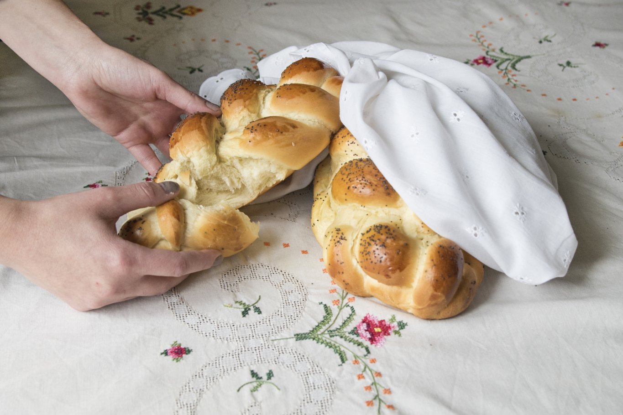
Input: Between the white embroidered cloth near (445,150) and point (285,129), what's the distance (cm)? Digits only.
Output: 15.7
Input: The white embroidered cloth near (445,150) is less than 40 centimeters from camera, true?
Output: No.
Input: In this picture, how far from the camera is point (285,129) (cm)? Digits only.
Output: 79.3
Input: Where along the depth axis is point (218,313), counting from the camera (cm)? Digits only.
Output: 75.2
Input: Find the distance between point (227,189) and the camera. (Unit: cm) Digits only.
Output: 82.3
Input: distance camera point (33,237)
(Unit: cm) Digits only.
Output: 73.1
